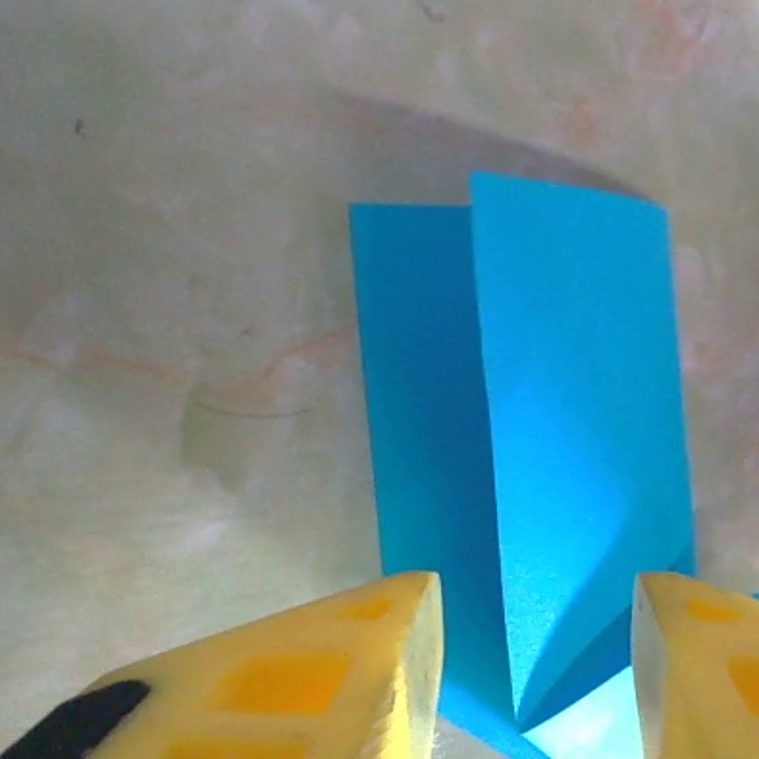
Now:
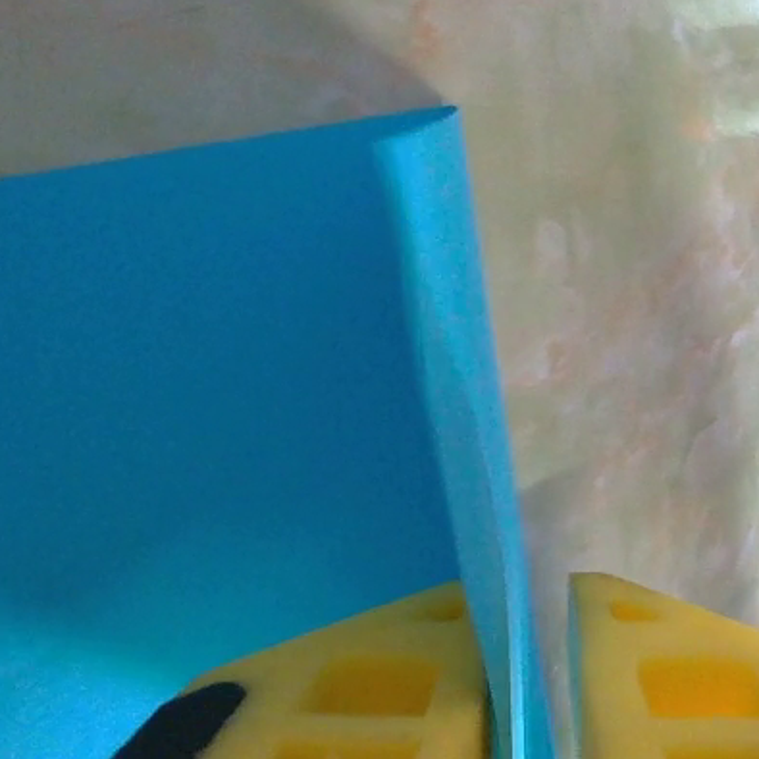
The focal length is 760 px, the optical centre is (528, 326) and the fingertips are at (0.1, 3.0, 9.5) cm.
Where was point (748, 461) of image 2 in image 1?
out of view
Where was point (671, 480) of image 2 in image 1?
out of view
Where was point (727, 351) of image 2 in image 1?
out of view
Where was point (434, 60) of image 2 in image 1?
[591, 137]
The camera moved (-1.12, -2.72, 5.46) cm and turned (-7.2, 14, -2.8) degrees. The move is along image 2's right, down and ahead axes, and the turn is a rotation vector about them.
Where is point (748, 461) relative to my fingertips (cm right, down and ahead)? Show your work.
Match in image 1: out of view, so can't triangulate
Depth by eye ≈ 29.5 cm
Right of the camera = (x - centre x) * depth / focal length = (748 - 528) * 29.5 / 760 = 8.5 cm
Down from the camera = (y - centre y) * depth / focal length = (461 - 326) * 29.5 / 760 = 5.2 cm
Offset = (right, down, depth) - fingertips = (8.5, 5.2, 29.5) - (0.1, 3.0, 9.5) = (8.4, 2.2, 20.0) cm
Between the fingers? no
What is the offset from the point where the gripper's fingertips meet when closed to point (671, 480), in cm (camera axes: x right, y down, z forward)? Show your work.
Match in image 1: out of view, so can't triangulate
Depth by eye ≈ 23.8 cm
Right of the camera = (x - centre x) * depth / focal length = (671 - 528) * 23.8 / 760 = 4.5 cm
Down from the camera = (y - centre y) * depth / focal length = (480 - 326) * 23.8 / 760 = 4.8 cm
Offset = (right, down, depth) - fingertips = (4.5, 4.8, 23.8) - (0.1, 3.0, 9.5) = (4.4, 1.8, 14.3) cm
Between the fingers? no
